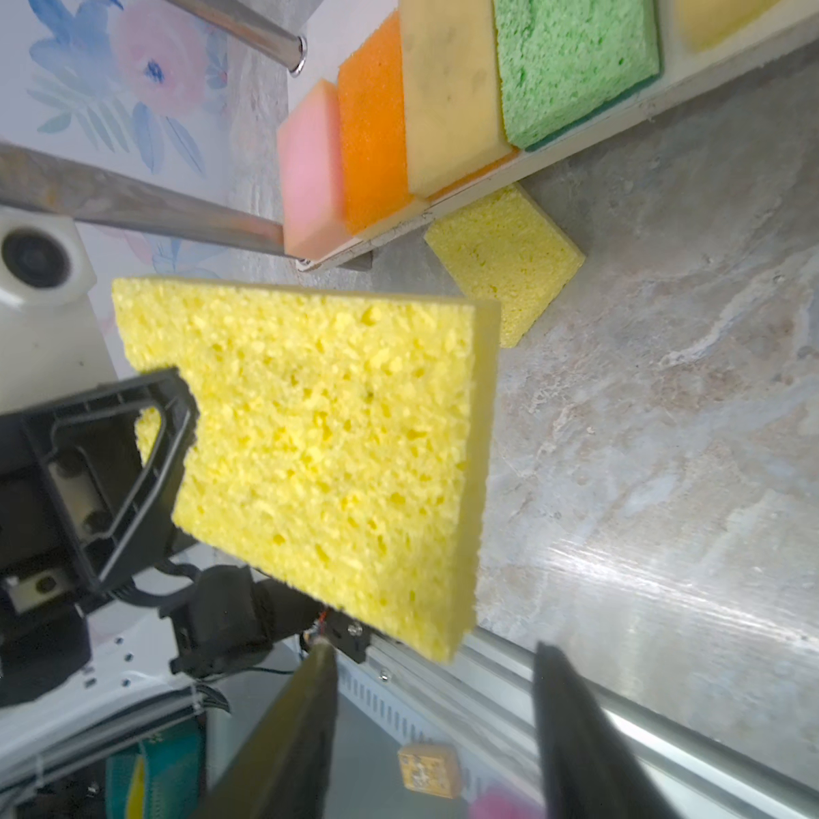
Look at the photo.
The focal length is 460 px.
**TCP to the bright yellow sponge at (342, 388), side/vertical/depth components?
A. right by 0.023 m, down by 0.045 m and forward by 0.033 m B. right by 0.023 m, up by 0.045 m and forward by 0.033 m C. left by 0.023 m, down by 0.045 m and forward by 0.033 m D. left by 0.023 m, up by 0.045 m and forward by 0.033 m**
D

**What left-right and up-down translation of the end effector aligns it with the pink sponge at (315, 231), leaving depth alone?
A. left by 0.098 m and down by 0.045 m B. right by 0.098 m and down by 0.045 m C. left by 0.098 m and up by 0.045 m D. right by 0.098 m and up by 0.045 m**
C

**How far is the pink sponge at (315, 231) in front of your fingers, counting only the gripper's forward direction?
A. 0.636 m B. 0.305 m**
B

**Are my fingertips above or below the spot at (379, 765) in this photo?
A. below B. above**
B

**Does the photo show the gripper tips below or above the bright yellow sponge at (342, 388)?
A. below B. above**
A

